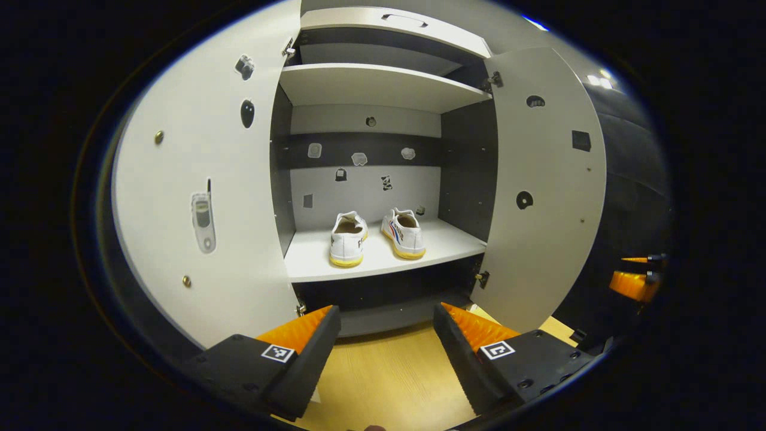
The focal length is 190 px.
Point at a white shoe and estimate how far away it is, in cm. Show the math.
Location: (349, 252)
Edge pixels: (331, 235), (362, 242)
Span in the image = sqrt((362 - 331)**2 + (242 - 235)**2) = 32 px
Real span ~ 5.8 cm
Depth = focal length * real span / span in the image = 190 * 5.8 / 32 = 34.4 cm
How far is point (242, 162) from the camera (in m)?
0.15
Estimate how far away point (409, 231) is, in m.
0.37
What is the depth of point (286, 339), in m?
0.08
